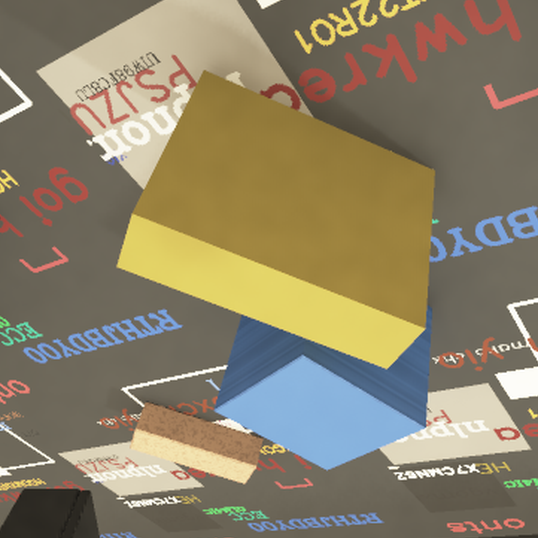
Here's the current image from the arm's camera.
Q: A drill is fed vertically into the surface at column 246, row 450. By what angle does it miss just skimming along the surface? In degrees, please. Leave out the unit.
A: 0
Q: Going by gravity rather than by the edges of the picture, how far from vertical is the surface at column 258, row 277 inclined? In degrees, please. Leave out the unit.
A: 90
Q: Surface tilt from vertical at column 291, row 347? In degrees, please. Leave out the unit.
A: 0
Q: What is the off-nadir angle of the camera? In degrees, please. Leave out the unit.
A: 50
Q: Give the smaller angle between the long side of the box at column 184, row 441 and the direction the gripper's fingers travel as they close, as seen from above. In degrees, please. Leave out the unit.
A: 19
